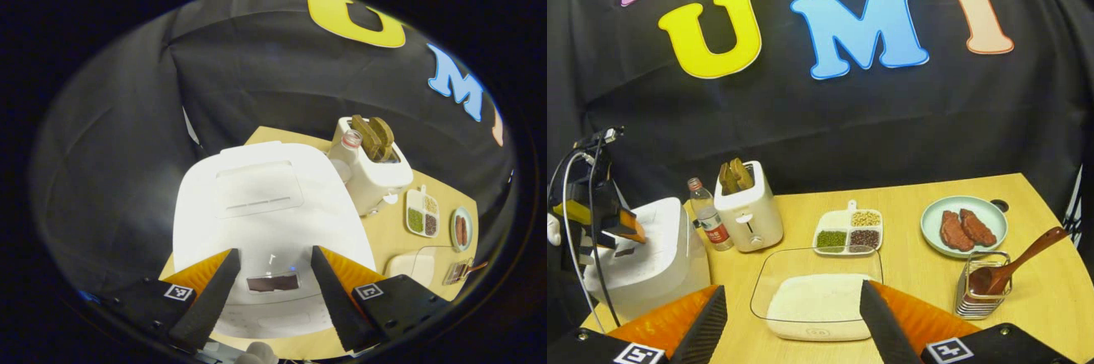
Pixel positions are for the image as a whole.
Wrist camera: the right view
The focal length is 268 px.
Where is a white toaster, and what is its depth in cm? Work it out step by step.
Pixel: (748, 211)
Edge pixels: (721, 219), (773, 198)
Size in the image = √((773 - 721)² + (219 - 198)²) = 56 px
Real size ≈ 12.2 cm
Depth = focal length · real size / size in the image = 268 · 12.2 / 56 = 58.4 cm
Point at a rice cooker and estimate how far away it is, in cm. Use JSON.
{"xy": [655, 259], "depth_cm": 41.3}
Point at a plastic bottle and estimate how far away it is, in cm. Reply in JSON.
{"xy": [709, 215], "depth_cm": 58.7}
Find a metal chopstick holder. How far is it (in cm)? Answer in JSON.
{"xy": [976, 302], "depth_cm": 27.3}
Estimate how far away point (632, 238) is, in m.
0.432
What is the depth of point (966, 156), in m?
0.713
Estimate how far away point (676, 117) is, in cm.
82.4
